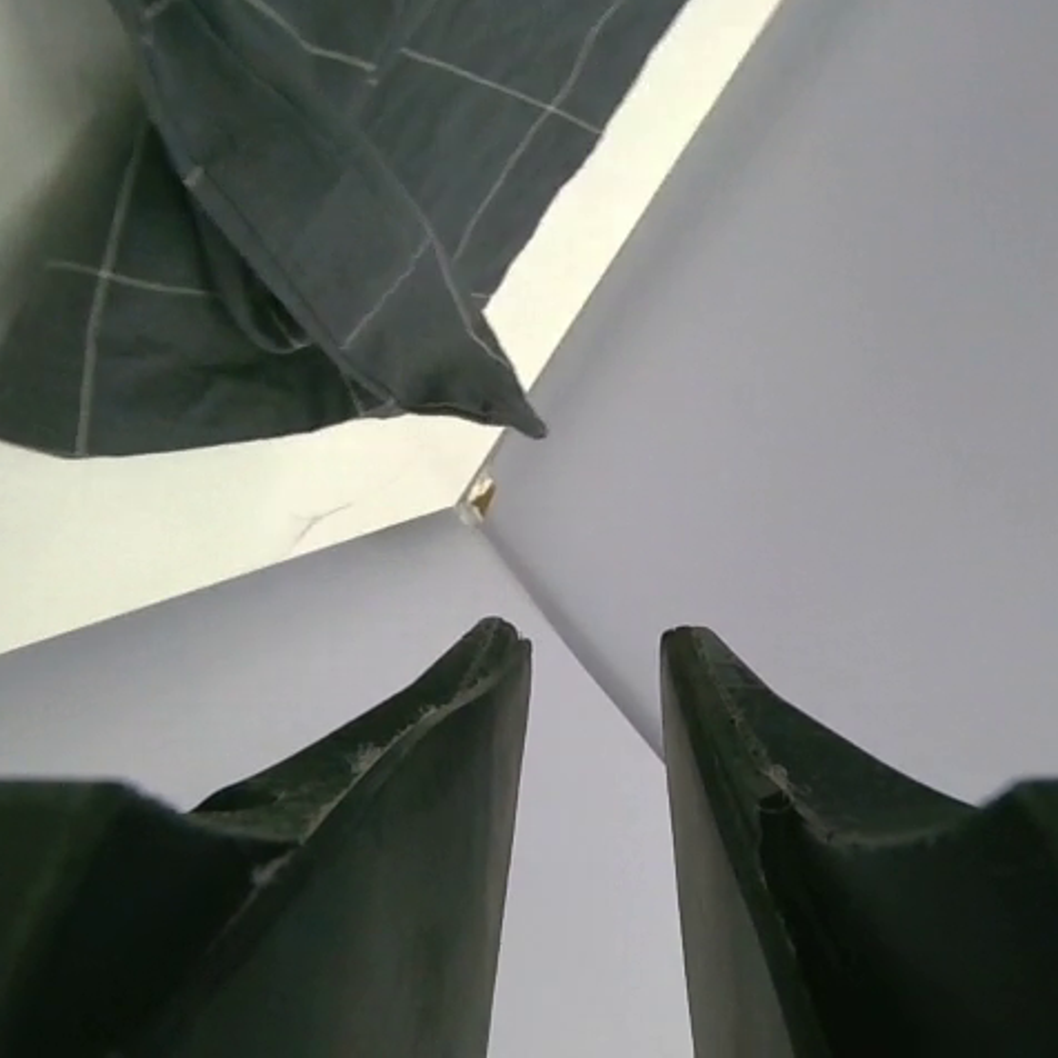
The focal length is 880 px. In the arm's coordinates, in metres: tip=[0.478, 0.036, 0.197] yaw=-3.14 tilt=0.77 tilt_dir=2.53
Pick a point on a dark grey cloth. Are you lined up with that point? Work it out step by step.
Dark grey cloth: at (338, 174)
Spot straight below the gripper: (187, 107)
Offset right in the picture ≈ 0.020 m
Offset up in the picture ≈ -0.020 m
Picture right, in the arm's axes = (cos(yaw), sin(yaw)) = (cos(-3.14), sin(-3.14)) = (-1.000, -0.002)
Picture up, in the arm's axes = (-sin(yaw), cos(yaw)) = (0.002, -1.000)
Move = offset right · picture right + offset up · picture up = 0.020 · (-1.000, -0.002) + (-0.020) · (0.002, -1.000) = (-0.020, 0.020) m
Target = tip + move = (0.478, 0.036) + (-0.020, 0.020) = (0.458, 0.056) m
Distance to move = √((-0.020)² + 0.020²) = 0.028 m
Lined up (within 0.02 m)? 0.028 ≥ 0.02, so no
